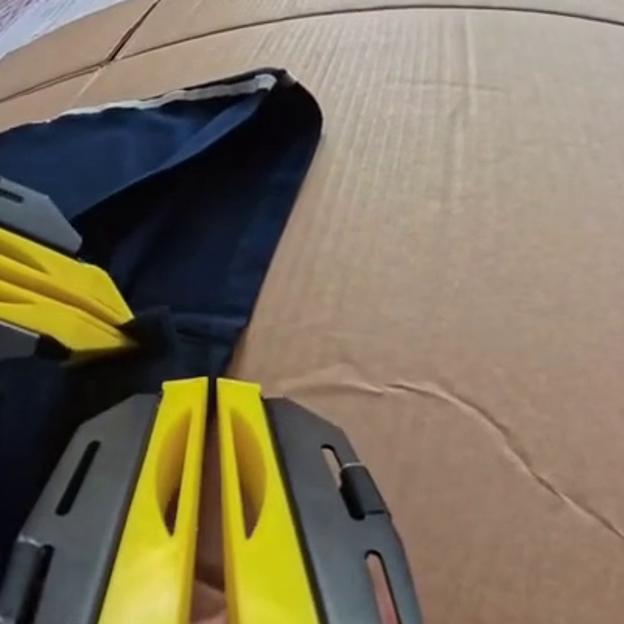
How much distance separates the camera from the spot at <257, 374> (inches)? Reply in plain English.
Measured from the camera, the spot at <257, 374> is 9.9 in away.
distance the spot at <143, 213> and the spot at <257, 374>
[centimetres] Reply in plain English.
Between the spot at <143, 213> and the spot at <257, 374>, the distance is 18.2 cm.
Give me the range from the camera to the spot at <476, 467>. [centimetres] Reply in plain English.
Along the camera's viewing axis, the spot at <476, 467> is 20.3 cm out.
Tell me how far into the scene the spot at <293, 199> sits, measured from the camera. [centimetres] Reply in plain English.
From the viewpoint of this photo, the spot at <293, 199> is 31.9 cm away.
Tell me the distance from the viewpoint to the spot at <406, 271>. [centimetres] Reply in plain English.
Measured from the camera, the spot at <406, 271> is 27.0 cm away.
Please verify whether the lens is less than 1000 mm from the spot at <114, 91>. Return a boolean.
true
